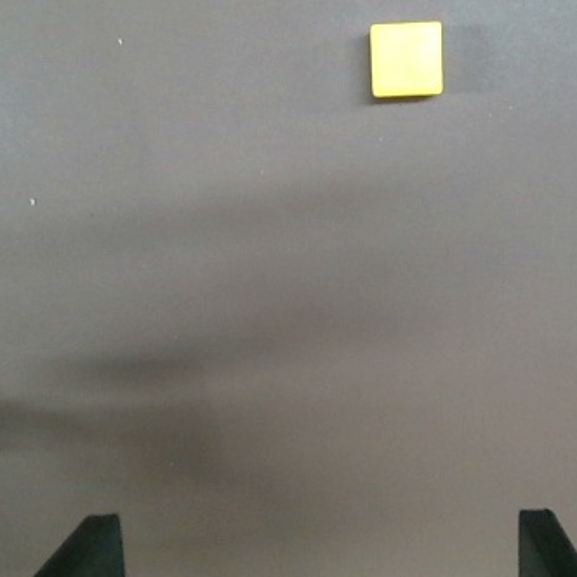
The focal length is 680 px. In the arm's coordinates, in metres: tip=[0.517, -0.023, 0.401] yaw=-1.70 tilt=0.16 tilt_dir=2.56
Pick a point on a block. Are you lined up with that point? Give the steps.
Block: at (409, 59)
Spot straight below the gripper: (381, 223)
Offset right in the picture ≈ 0.022 m
Offset up in the picture ≈ 0.128 m
Picture right, in the arm's axes = (cos(yaw), sin(yaw)) = (cos(-1.70), sin(-1.70)) = (-0.129, -0.992)
Picture up, in the arm's axes = (-sin(yaw), cos(yaw)) = (0.992, -0.129)
Move = offset right × picture right + offset up × picture up = 0.022 × (-0.129, -0.992) + 0.128 × (0.992, -0.129) = (0.124, -0.038) m
Goal = tip + move = (0.517, -0.023) + (0.124, -0.038) = (0.641, -0.061) m
Distance to move = √(0.124² + (-0.038)²) = 0.130 m
Lined up (within 0.02 m)? 0.130 ≥ 0.02, so no
